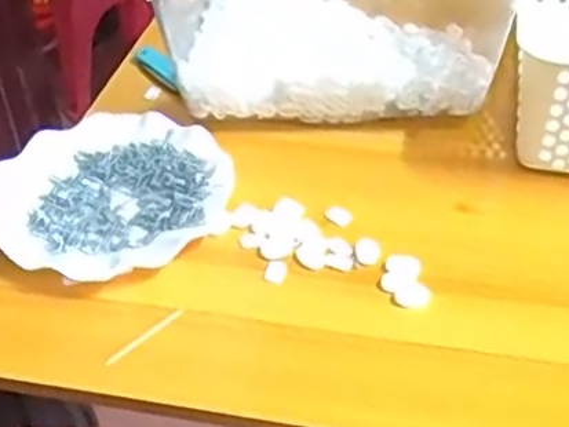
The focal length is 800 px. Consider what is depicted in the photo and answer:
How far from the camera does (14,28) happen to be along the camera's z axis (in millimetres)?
1097

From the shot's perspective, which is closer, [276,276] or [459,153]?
[276,276]

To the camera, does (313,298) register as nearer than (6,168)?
Yes

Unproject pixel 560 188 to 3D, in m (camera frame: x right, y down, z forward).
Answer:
(0.219, -0.020, 0.636)

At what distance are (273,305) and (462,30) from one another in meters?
0.379

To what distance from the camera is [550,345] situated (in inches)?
20.43

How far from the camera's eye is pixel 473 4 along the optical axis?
79.7 cm

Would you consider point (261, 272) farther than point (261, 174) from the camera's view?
No

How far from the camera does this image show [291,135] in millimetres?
682

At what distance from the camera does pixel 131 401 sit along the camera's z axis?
49.9 cm

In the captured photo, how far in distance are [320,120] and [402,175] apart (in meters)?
0.097

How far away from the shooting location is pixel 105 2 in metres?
1.427

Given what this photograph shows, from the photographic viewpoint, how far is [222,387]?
19.94 inches

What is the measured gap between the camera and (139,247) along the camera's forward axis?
0.586m

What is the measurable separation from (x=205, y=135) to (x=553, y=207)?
0.926ft

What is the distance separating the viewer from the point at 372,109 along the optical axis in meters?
0.684

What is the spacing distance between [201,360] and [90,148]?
0.235 m

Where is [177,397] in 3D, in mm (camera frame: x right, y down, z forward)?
(-67, 115, 504)

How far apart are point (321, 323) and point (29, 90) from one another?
789 millimetres

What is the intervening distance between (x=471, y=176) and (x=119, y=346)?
1.016 ft

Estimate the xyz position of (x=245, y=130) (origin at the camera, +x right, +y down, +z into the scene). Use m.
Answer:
(-0.033, -0.071, 0.684)
